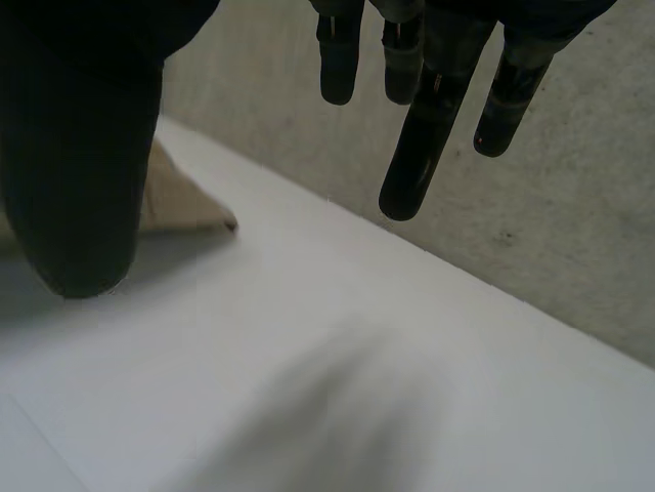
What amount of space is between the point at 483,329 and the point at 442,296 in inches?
2.50

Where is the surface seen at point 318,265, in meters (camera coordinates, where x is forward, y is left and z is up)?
(0.498, 0.006, -0.029)

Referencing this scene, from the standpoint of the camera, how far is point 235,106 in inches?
31.15

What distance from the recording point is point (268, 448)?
27.3 cm

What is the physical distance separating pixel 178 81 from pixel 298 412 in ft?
2.58

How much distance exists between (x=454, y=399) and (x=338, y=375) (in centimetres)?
11.4

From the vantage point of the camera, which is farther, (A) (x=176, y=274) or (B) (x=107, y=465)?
(A) (x=176, y=274)

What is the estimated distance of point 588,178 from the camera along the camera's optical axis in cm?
51.6

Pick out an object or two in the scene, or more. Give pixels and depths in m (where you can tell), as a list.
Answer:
- beige cloth (185, 205)
- rough grey wall (574, 224): 0.533 m

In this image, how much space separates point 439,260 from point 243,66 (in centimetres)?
51.5

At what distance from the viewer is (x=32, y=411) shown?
251 mm

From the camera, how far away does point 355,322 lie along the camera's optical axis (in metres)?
0.42

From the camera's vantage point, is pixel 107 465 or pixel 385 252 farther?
pixel 385 252

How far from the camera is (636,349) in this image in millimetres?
520

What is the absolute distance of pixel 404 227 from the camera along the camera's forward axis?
655 millimetres

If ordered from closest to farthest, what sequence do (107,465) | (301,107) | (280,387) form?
(107,465) → (280,387) → (301,107)

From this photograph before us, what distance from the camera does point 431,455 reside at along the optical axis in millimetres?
310

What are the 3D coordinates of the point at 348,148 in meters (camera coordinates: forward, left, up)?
(0.683, -0.042, 0.160)
